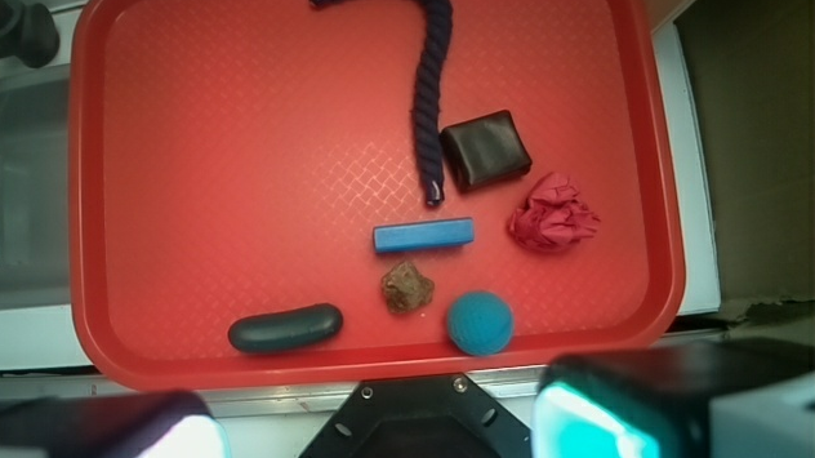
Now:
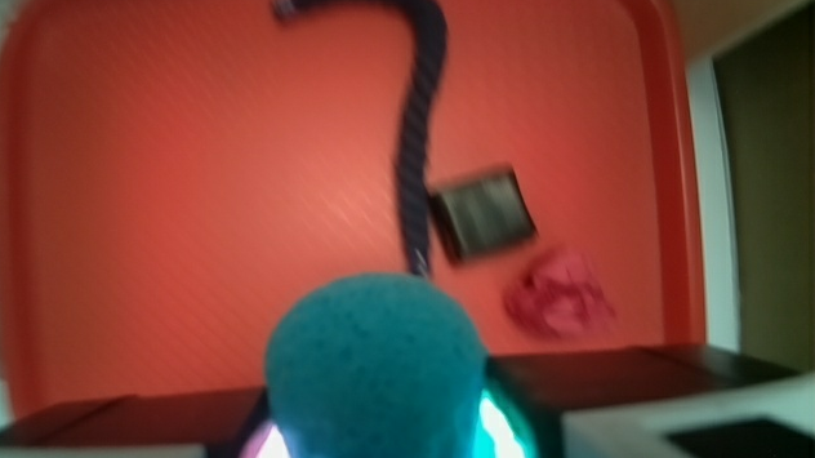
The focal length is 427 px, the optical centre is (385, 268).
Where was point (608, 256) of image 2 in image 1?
[595, 190]
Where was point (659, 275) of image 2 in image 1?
[642, 207]
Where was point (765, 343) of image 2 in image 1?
[741, 260]
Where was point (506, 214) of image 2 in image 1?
[506, 149]
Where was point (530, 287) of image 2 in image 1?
[530, 211]
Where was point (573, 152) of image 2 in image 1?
[560, 105]
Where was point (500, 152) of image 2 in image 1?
[500, 104]
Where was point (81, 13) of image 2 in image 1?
[151, 0]
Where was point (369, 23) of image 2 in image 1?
[388, 6]
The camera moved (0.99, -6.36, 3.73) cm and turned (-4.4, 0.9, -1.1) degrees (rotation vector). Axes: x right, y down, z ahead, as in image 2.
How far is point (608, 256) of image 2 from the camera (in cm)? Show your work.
Same point in image 1: (595, 190)
Lens distortion: small
Without the rotation = (595, 190) rotated by (4.4, -0.9, 1.1) degrees = (592, 160)
Parallax in y = 160 - 256 = -96 px
Pixels from centre = 160 - 268 = -108 px
Depth = (focal length × move down - pixels from centre × move ahead) / parallax = (427 × (-6.36) - (-108) × 3.73) / (-96) = (-2715.72 - (-402.84)) / (-96) = -2312.88 / (-96) = 24.1 cm
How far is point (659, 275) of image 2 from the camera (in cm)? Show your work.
Same point in image 1: (642, 207)
Lens distortion: too large to triangulate
Depth ≈ 24.2 cm
